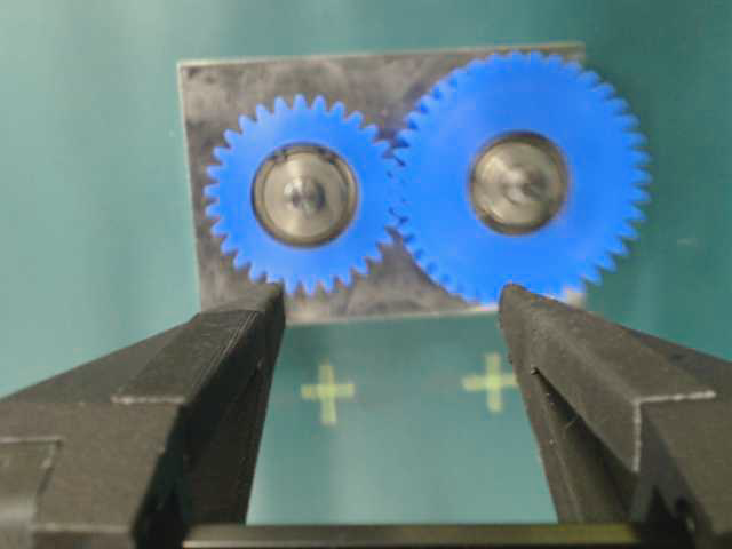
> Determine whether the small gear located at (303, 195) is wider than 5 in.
no
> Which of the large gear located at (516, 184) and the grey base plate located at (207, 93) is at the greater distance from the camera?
the grey base plate
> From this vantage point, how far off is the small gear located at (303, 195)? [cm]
22.5 cm
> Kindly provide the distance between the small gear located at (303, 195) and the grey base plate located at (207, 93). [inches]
2.8 in
